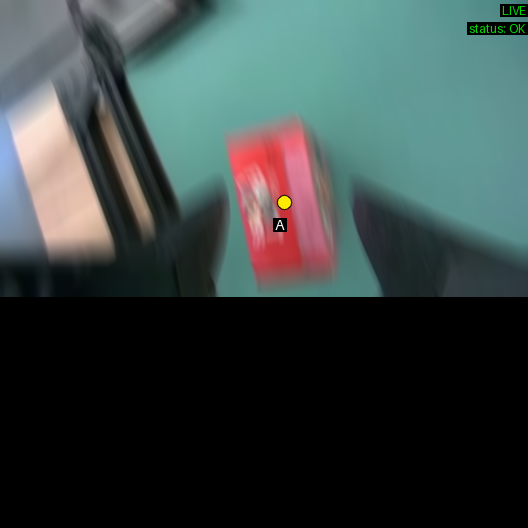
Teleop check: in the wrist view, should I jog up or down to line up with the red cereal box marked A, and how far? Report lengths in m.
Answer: 0.015 m down.
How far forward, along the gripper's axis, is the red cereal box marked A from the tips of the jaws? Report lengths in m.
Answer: 0.021 m.
